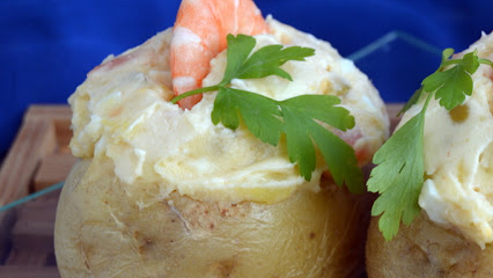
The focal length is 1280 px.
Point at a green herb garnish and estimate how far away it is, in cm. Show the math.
Pixel: (410, 144)
Opposite edges: (380, 227), (475, 51)
Size in the image = √((475 - 380)² + (227 - 51)²) = 200 px
Actual size ≈ 4.5 cm
Distance = focal length · actual size / size in the image = 1280 · 4.5 / 200 = 28.8 cm
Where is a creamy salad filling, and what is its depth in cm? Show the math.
Pixel: (192, 136)
Opposite edges: (74, 129), (384, 112)
Size in the image = √((384 - 74)² + (129 - 112)²) = 310 px
Actual size ≈ 7.4 cm
Distance = focal length · actual size / size in the image = 1280 · 7.4 / 310 = 30.6 cm
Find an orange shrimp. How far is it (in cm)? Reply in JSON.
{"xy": [207, 31], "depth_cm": 32.5}
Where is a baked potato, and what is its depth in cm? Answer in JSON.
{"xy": [218, 181], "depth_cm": 29.9}
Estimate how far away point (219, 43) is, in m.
0.33
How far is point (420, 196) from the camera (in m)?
0.29
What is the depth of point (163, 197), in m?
0.30
